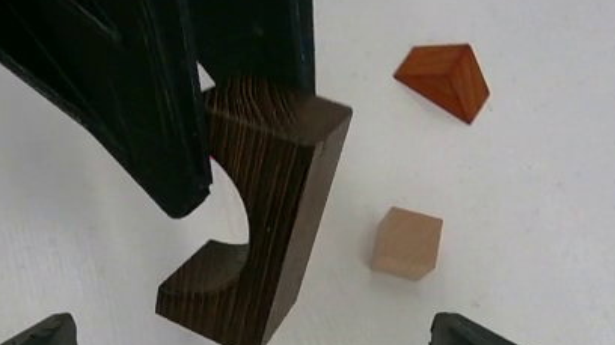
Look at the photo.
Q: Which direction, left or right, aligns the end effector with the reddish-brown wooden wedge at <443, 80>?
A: Looks like right.
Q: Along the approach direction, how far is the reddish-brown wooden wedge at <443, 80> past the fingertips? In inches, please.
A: 8.9 in ahead.
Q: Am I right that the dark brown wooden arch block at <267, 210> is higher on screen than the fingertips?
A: Yes.
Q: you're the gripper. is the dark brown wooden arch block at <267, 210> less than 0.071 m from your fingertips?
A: Yes
